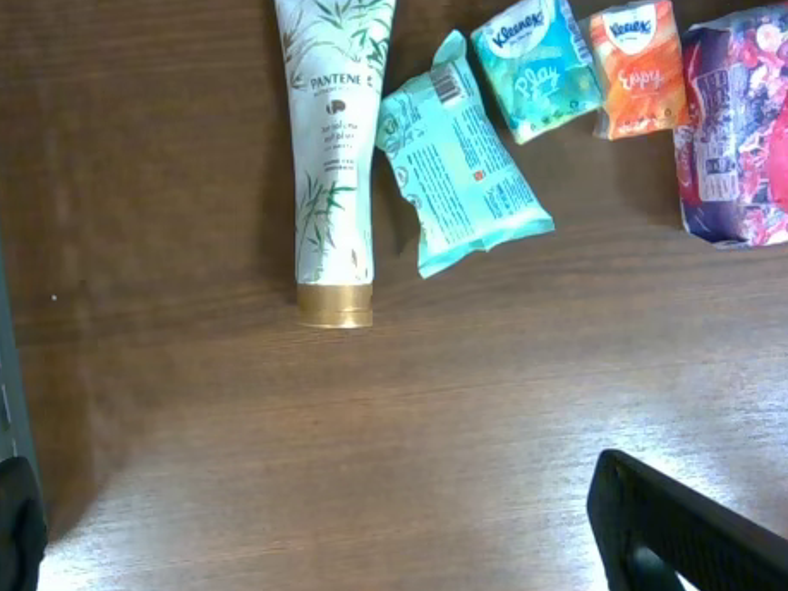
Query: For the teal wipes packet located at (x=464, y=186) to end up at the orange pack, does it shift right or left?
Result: right
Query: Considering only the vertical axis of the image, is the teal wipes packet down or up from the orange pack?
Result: down
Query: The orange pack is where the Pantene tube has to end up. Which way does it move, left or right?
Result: right
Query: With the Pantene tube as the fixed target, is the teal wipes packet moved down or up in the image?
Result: up
